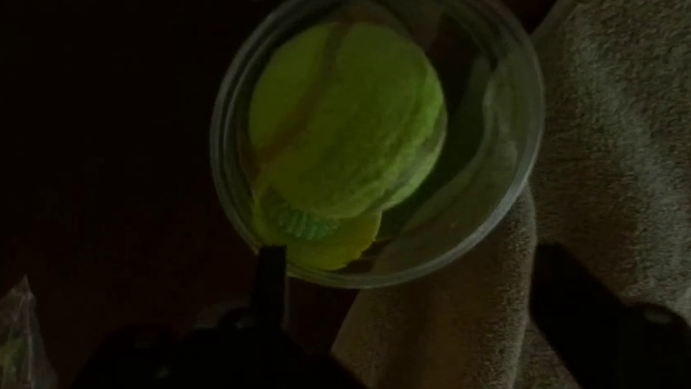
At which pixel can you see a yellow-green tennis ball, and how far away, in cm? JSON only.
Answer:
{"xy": [347, 115], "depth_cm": 16.9}

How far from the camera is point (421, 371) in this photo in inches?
13.76

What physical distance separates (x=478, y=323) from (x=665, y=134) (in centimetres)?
13.5

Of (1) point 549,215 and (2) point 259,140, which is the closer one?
(2) point 259,140

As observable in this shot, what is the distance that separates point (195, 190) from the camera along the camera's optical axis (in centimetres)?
28.4

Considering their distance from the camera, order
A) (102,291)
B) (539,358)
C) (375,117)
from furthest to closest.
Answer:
(539,358), (102,291), (375,117)

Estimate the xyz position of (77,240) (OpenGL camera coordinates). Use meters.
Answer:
(-0.127, -0.022, -0.281)

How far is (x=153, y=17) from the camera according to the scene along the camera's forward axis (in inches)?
9.71

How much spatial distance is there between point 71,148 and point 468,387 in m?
0.245

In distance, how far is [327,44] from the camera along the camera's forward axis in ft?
0.564

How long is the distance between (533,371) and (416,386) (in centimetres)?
8.2

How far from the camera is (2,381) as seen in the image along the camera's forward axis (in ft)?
0.914

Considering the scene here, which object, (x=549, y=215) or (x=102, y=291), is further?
(x=549, y=215)

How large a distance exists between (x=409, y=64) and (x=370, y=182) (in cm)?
3.5

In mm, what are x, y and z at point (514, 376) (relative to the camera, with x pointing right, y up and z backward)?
(95, -103, -356)

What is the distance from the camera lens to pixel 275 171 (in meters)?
0.179

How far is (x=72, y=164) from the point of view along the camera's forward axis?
0.265 meters

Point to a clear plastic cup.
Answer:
(536,132)

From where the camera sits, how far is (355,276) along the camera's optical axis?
194 millimetres
